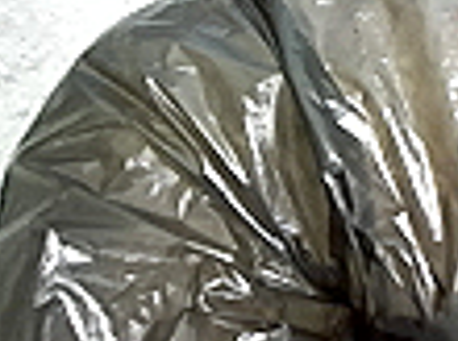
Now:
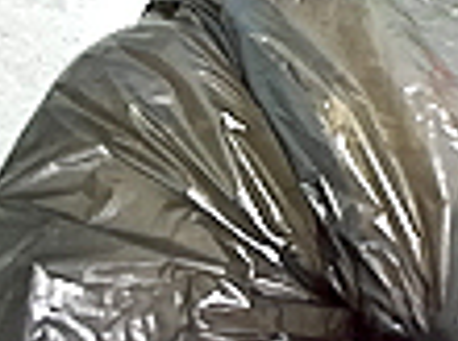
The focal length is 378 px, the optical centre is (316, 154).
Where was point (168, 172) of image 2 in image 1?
moved
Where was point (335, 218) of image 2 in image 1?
moved
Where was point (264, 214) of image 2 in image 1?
moved
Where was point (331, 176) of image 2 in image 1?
moved
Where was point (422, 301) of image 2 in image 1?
moved
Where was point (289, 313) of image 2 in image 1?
moved
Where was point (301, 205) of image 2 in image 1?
moved
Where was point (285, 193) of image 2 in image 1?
moved
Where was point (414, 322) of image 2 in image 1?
moved
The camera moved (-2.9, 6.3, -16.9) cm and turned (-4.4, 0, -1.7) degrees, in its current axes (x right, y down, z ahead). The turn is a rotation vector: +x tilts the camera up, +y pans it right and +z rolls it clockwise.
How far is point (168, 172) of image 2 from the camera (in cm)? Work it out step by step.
Match in image 1: it moved, so can't triangulate
Estimated depth ≈ 11.8 cm
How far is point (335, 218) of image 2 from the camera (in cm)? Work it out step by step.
Match in image 1: it moved, so can't triangulate
Estimated depth ≈ 11.7 cm
